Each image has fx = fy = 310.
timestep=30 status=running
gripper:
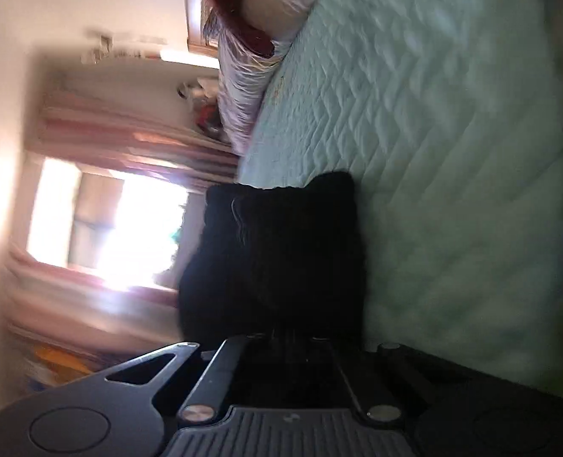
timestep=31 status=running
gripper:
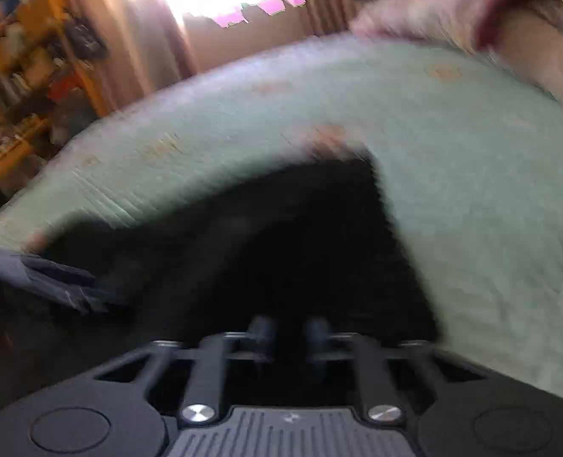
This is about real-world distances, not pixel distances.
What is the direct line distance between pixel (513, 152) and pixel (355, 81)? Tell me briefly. Straight line: 1.3 ft.
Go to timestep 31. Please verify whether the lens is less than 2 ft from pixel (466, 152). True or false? True
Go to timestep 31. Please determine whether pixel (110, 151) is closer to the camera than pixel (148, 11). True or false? True
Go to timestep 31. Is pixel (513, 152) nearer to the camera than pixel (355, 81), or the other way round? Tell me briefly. Pixel (513, 152), by the look of it.
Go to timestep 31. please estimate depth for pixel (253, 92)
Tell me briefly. That's 2.4 ft.
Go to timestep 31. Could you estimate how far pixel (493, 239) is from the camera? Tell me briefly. 0.6 ft, roughly.
